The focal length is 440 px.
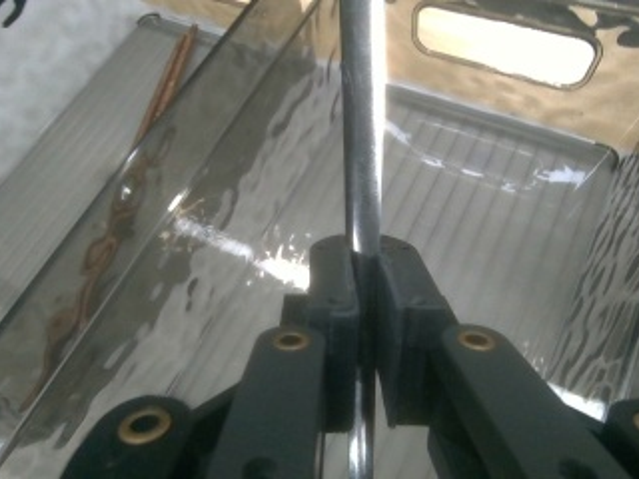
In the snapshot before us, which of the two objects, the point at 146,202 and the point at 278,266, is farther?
the point at 278,266

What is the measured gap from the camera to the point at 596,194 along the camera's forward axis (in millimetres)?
216

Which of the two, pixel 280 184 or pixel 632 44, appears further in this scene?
pixel 280 184

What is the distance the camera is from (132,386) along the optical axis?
0.604ft

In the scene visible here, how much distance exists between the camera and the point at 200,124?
0.190 metres

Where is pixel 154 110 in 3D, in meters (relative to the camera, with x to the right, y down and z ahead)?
(-0.107, -0.084, 0.281)

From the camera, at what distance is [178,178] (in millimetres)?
188

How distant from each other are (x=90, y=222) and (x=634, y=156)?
247 millimetres

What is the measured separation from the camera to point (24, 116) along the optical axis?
0.906 ft

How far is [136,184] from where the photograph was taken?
0.175m

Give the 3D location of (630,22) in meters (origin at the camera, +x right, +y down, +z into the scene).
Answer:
(0.121, -0.085, 0.168)

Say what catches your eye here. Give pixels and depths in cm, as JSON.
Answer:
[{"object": "chopstick bin wall", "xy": [48, 218], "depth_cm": 26.2}]

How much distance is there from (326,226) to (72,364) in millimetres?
130

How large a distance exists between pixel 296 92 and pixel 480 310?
142 millimetres

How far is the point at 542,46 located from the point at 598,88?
1.28 inches

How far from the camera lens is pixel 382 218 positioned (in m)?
0.227

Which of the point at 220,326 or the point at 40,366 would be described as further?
the point at 220,326

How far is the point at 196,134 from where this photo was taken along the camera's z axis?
0.190 meters
